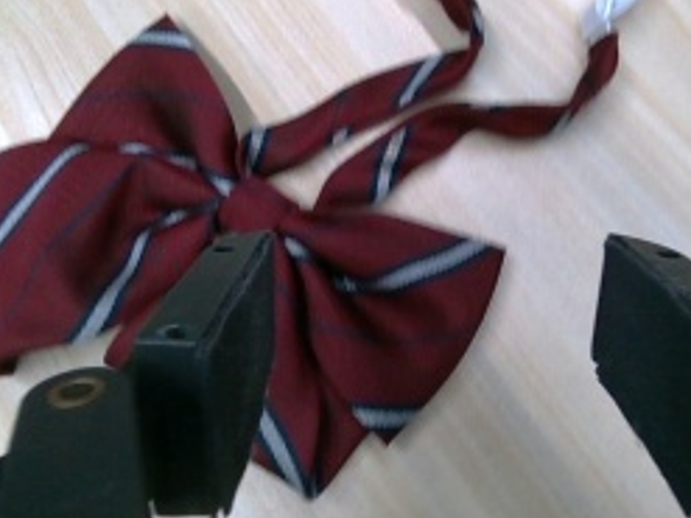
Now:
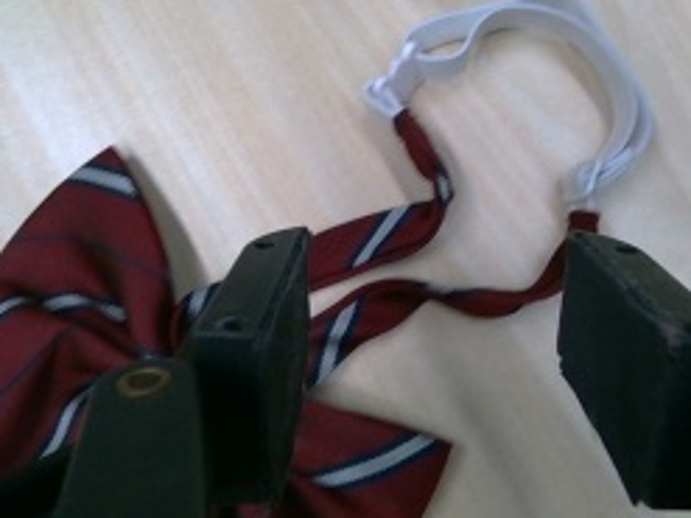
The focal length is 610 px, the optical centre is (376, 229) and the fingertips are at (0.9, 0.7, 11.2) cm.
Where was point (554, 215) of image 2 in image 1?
[575, 52]
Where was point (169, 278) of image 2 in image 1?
[230, 120]
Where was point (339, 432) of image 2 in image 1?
[400, 237]
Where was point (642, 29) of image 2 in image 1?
out of view
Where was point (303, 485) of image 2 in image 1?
[363, 297]
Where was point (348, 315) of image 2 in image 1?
[398, 141]
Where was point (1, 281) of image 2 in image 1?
[65, 137]
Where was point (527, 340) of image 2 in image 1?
[563, 161]
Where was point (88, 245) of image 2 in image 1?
[146, 101]
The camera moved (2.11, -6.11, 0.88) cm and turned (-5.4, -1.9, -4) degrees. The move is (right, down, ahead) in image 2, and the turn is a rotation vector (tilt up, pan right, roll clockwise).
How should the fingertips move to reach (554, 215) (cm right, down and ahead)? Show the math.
Same point in image 1: (575, 52)
Lens distortion: small
Corrected for the turn = (575, 52) rotated by (5.4, 1.9, 4) degrees = (619, 1)
Shift in y = 1 - 215 = -214 px
Pixels from centre = 1 - 229 = -228 px
Depth = (focal length * move down - pixels from centre * move ahead) / shift = (610 * (-6.11) - (-228) * 0.88) / (-214) = (-3727.1 - (-200.64)) / (-214) = -3526.46 / (-214) = 16.5 cm
Right of the camera = (x - centre x) * depth / focal length = (554 - 376) * 16.5 / 610 = 4.8 cm
Down from the camera = (y - centre y) * depth / focal length = (215 - 229) * 16.5 / 610 = -0.4 cm
From the fingertips = (right, down, depth) - fingertips = (4.8, -0.4, 16.5) - (0.9, 0.7, 11.2) = (3.9, -1.1, 5.3) cm
Would the fingertips close on that exact spot? no
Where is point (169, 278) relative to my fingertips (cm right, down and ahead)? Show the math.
Same point in image 1: (230, 120)
Lens distortion: small
Corrected for the turn = (230, 120) rotated by (5.4, 1.9, 4) degrees = (258, 51)
Shift in y = 51 - 278 = -227 px
Pixels from centre = 51 - 229 = -178 px
Depth = (focal length * move down - pixels from centre * move ahead) / shift = (610 * (-6.11) - (-178) * 0.88) / (-227) = (-3727.1 - (-156.64)) / (-227) = -3570.46 / (-227) = 15.7 cm
Right of the camera = (x - centre x) * depth / focal length = (169 - 376) * 15.7 / 610 = -5.3 cm
Down from the camera = (y - centre y) * depth / focal length = (278 - 229) * 15.7 / 610 = 1.3 cm
From the fingertips = (right, down, depth) - fingertips = (-5.3, 1.3, 15.7) - (0.9, 0.7, 11.2) = (-6.2, 0.6, 4.5) cm
Would the fingertips close on that exact spot? no
